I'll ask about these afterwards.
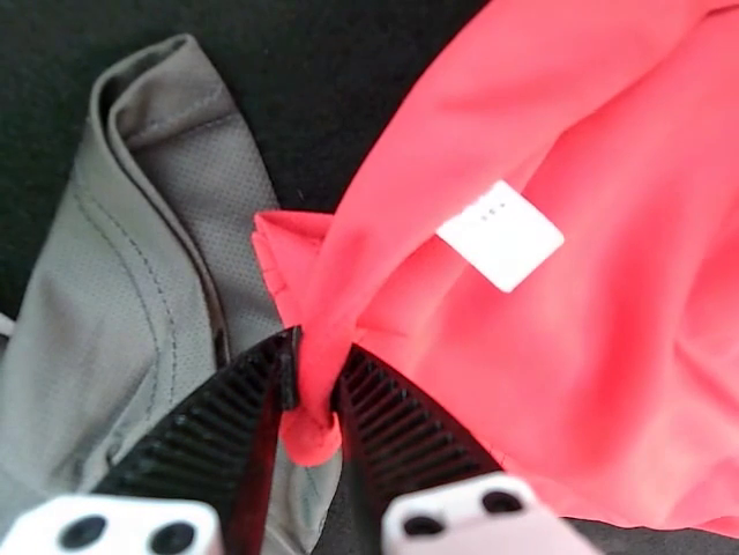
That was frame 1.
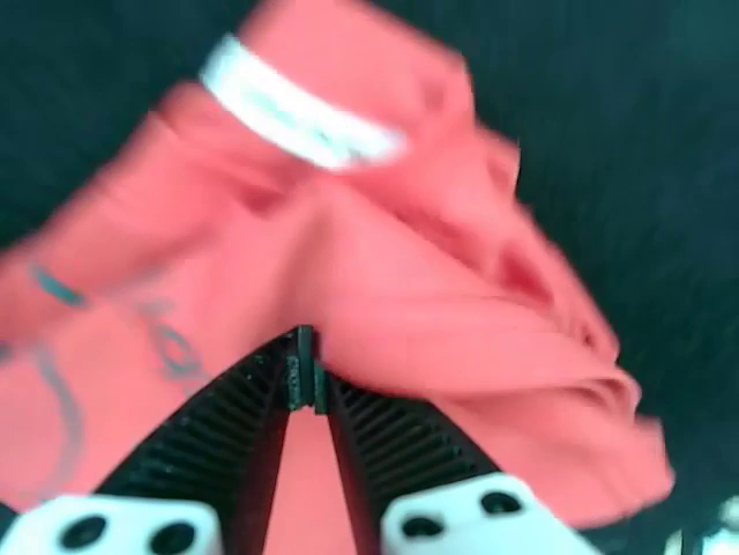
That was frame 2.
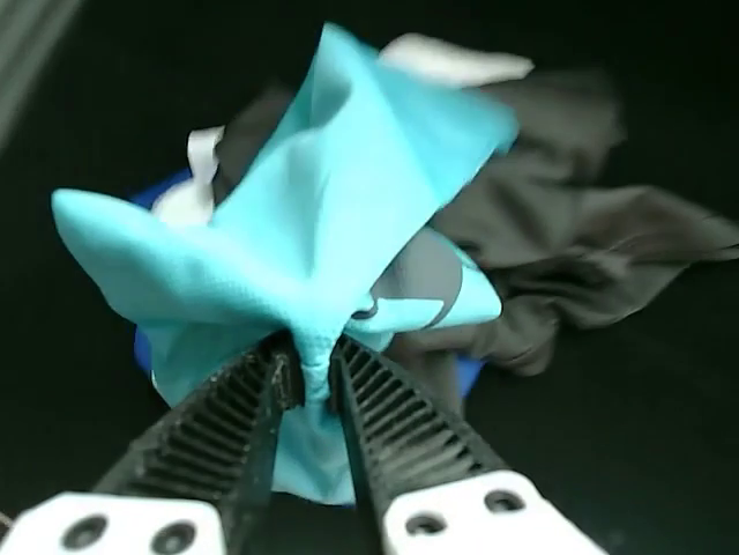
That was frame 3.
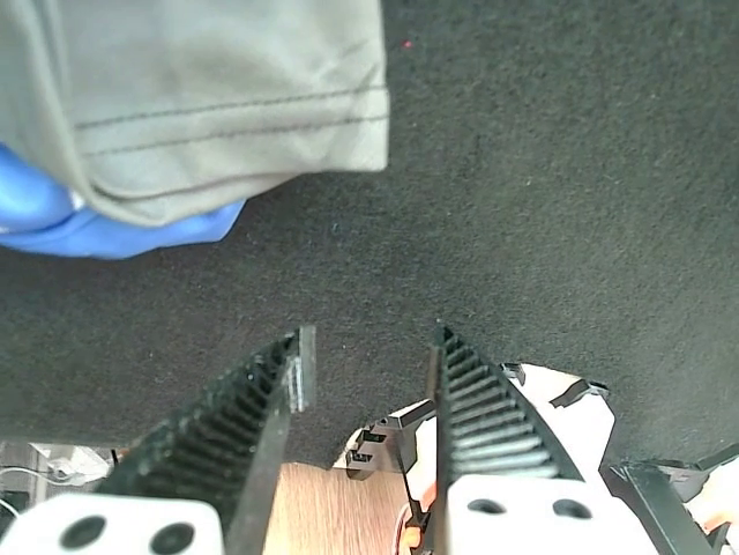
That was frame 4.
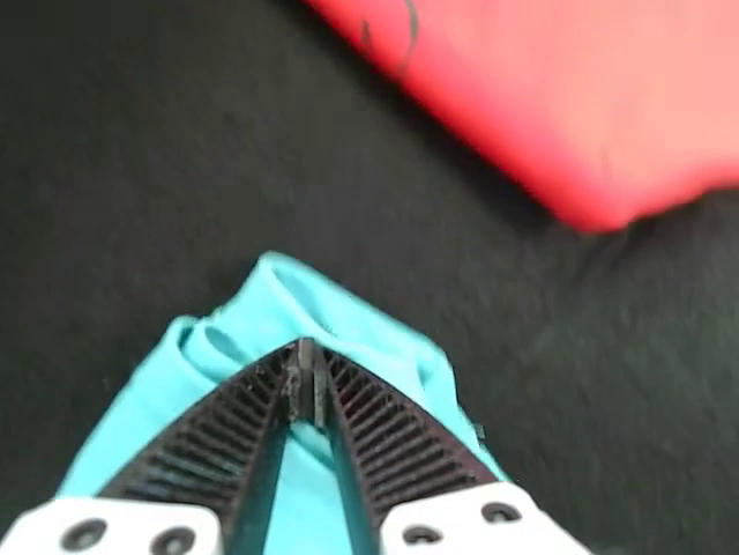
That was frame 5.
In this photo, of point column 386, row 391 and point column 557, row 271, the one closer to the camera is point column 386, row 391.
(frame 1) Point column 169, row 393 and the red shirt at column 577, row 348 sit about 119 mm from each other.
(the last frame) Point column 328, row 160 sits 152 mm from the camera.
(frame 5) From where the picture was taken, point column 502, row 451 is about 142 mm away.
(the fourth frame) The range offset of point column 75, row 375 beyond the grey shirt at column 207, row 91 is 110 mm.
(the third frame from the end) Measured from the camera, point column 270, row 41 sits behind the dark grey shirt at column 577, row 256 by 85 mm.
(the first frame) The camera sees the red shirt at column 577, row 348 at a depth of 157 mm.
